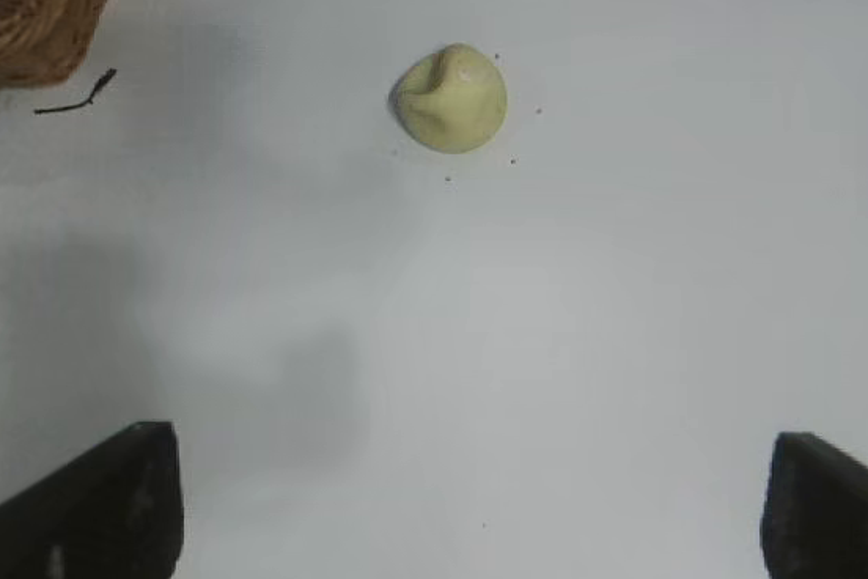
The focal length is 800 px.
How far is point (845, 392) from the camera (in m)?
0.404
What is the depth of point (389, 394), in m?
0.394
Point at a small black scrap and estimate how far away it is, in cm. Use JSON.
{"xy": [101, 84], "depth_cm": 45.2}
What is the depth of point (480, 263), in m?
0.422
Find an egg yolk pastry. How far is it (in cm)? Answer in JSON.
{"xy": [452, 99], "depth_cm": 41.6}
